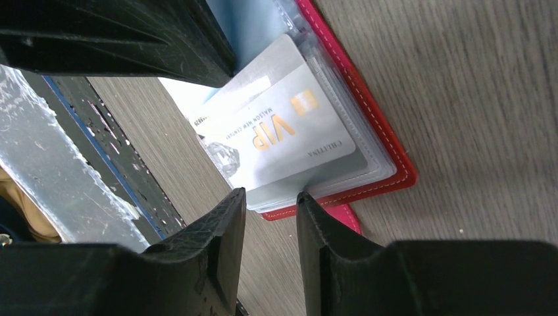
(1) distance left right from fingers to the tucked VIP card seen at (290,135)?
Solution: right: 0.010 meters
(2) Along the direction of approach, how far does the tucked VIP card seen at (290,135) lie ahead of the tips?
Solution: 0.011 meters
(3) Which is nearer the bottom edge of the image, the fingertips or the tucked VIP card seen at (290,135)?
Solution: the fingertips
